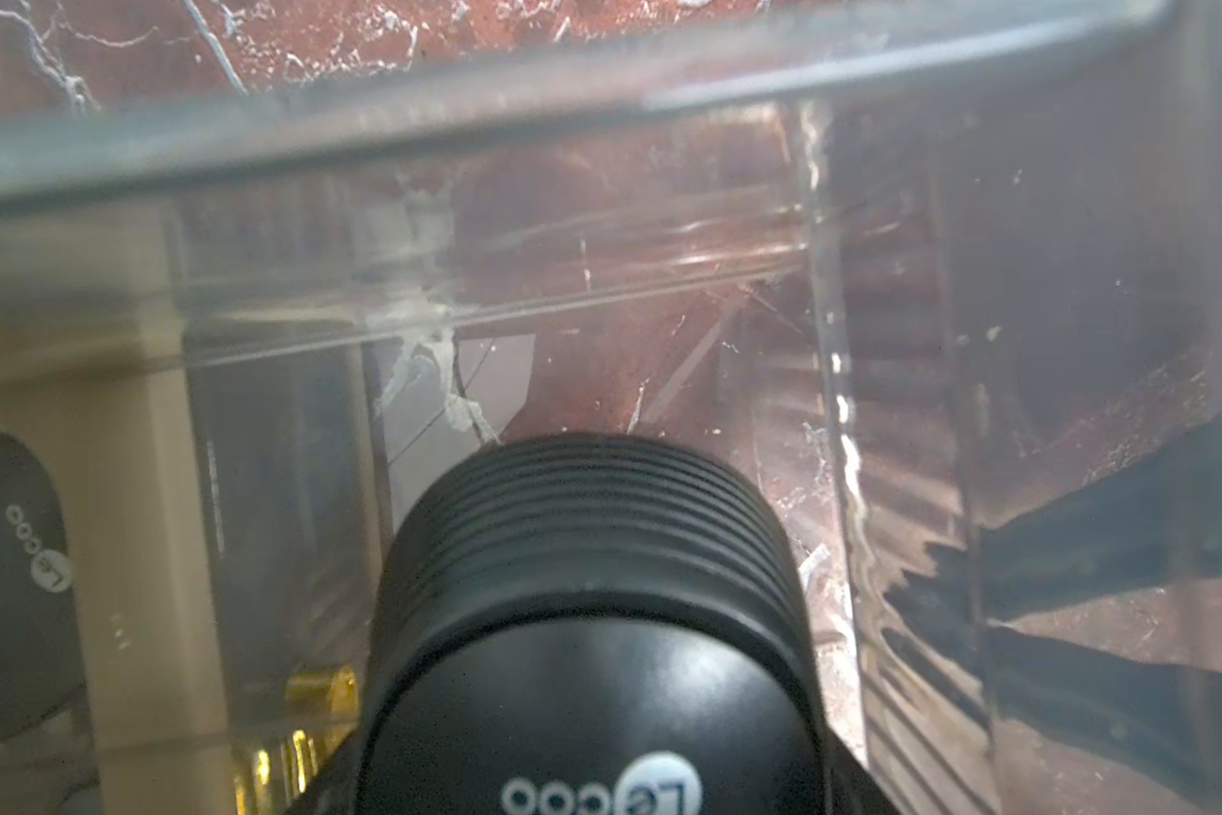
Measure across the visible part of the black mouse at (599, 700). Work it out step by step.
Real size ≈ 4.9 cm
Endpoints: (364, 700), (819, 700)
Size in pixels = 819 − 364 = 455 px
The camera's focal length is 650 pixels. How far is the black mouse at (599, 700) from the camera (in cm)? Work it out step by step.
Distance = focal length × real size ÷ size in pixels = 650 × 4.9 ÷ 455 = 7.0 cm
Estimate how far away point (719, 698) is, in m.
0.07
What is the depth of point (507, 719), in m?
0.07
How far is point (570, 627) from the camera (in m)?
0.07
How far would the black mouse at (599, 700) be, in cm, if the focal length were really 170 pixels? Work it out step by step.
Distance = focal length × real size ÷ size in pixels = 170 × 4.9 ÷ 455 = 1.8 cm
